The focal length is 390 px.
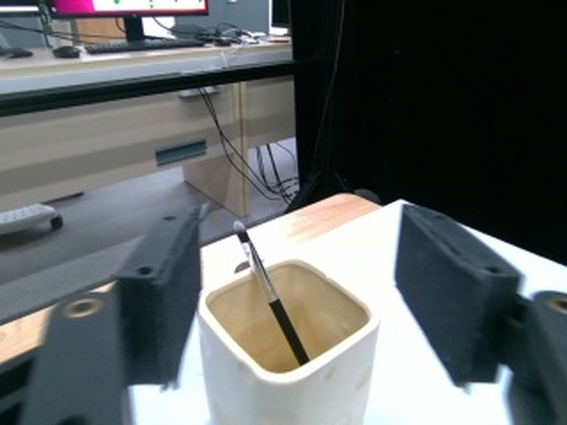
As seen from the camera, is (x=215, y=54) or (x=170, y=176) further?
(x=170, y=176)

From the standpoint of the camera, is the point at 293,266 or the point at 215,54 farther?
the point at 215,54

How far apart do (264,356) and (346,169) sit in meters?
1.301

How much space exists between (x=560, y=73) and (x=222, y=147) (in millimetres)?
1126

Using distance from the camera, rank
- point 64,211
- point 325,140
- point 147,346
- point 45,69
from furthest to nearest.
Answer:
point 64,211, point 325,140, point 45,69, point 147,346

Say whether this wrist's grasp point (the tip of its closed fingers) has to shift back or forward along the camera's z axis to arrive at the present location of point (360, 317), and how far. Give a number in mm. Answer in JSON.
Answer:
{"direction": "forward", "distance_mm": 106}

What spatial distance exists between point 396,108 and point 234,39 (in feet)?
2.424

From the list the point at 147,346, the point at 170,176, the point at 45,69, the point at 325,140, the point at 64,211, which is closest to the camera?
the point at 147,346

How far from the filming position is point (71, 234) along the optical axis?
166.4 centimetres

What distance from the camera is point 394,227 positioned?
0.506m

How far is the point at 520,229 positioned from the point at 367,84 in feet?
2.131

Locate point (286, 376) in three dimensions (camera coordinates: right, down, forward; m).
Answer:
(0.001, 0.073, 0.172)

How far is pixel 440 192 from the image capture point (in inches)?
48.55

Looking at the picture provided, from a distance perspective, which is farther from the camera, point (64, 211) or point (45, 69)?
point (64, 211)

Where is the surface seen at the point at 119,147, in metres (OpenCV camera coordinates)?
(-0.579, -0.228, 1.321)

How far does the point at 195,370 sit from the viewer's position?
302 millimetres

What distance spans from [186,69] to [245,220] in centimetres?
73.5

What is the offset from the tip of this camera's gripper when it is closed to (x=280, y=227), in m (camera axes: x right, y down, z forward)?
(-0.007, 0.013, 0.425)

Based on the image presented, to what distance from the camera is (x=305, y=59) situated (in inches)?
49.84

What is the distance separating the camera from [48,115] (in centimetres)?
113.8

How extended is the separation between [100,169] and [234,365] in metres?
1.308

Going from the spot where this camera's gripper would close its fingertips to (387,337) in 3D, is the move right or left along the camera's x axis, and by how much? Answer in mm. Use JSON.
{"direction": "right", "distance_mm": 86}

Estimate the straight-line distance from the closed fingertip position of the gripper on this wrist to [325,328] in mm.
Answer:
154

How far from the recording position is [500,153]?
104.7 cm

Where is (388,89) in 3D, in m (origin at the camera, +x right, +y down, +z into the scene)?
(0.338, -0.398, 1.263)

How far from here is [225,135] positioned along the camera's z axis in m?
1.574

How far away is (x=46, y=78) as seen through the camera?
3.528ft
